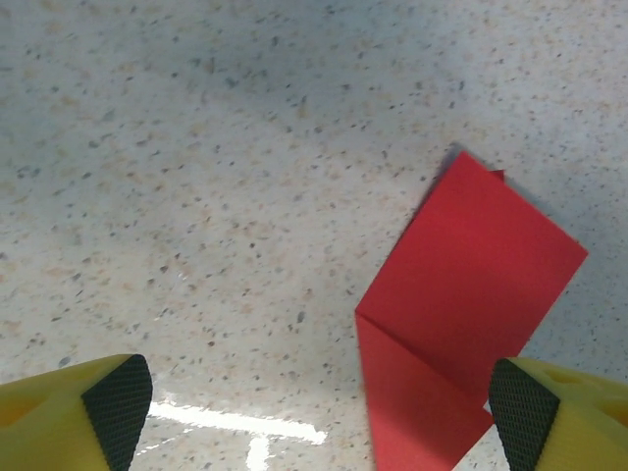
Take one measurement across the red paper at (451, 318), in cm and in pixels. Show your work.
True span ~ 15.9 cm
Endpoints: (374, 448), (522, 200)
Span in the image = sqrt((522 - 374)**2 + (448 - 200)**2) = 289 px
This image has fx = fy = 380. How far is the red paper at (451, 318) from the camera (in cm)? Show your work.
Distance = focal length * true span / span in the image = 380 * 15.9 / 289 = 20.9 cm
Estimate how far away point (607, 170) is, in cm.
24.8
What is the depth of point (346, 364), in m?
0.191
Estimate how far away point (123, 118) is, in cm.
13.9
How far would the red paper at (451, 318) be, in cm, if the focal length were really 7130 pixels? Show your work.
Distance = focal length * true span / span in the image = 7130 * 15.9 / 289 = 392.3 cm
